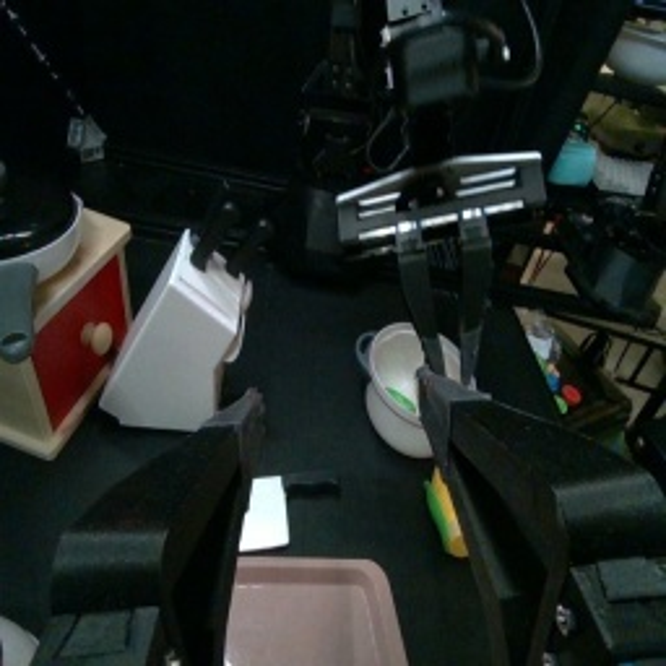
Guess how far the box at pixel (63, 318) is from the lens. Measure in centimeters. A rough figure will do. Roughly 37 cm
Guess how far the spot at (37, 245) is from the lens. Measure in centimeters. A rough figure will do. Roughly 32 cm
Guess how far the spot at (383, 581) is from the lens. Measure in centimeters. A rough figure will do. Roughly 37 cm
